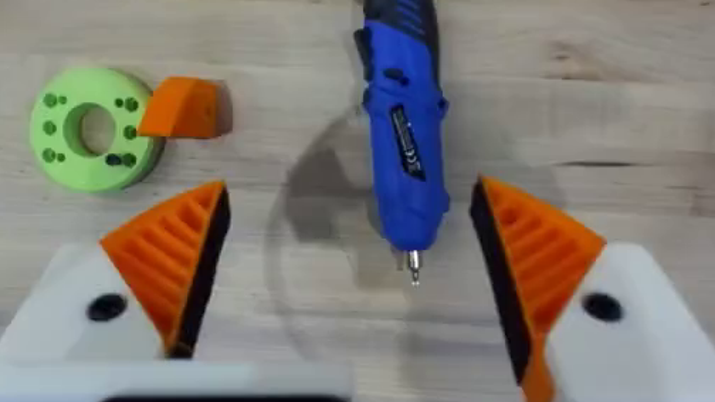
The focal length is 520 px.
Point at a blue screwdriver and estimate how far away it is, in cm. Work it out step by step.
Pixel: (399, 105)
Edge pixels: (368, 116), (446, 107)
Apparent size = sqrt((446 - 368)**2 + (116 - 107)**2) = 79 px
Actual size ~ 5.3 cm
Distance = focal length * actual size / apparent size = 520 * 5.3 / 79 = 34.9 cm
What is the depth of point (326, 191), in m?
0.378
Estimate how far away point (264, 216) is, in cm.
38.1
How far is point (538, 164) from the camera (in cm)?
37.1
